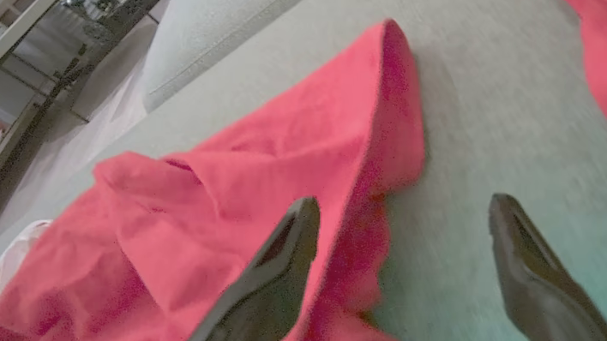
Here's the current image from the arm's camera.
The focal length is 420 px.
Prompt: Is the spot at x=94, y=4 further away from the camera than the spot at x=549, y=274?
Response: yes

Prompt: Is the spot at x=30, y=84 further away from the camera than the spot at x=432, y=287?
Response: yes

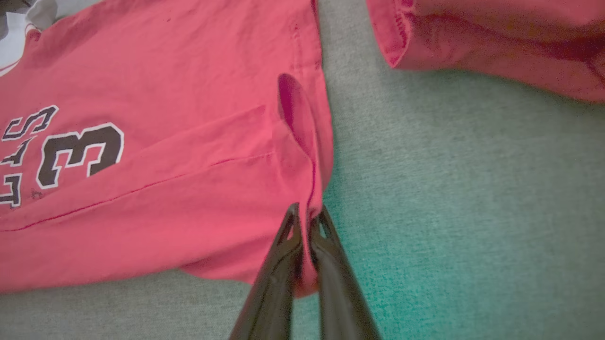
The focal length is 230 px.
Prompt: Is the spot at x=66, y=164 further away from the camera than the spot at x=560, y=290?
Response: yes

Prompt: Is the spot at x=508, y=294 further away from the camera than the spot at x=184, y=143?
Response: no

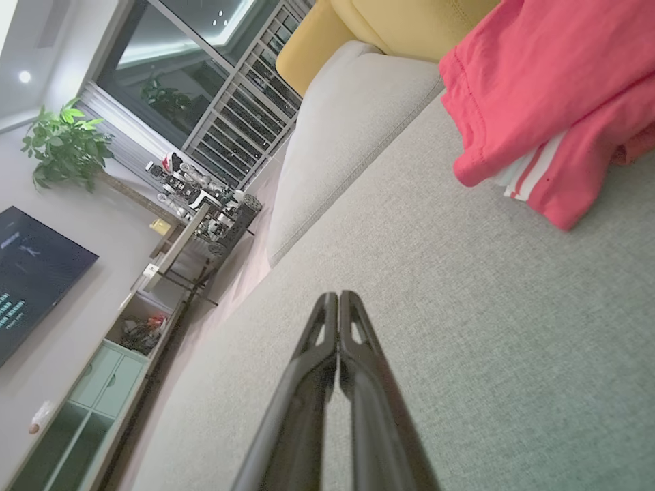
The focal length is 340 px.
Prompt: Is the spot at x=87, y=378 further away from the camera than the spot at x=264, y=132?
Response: no

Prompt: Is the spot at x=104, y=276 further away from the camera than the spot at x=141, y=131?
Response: no

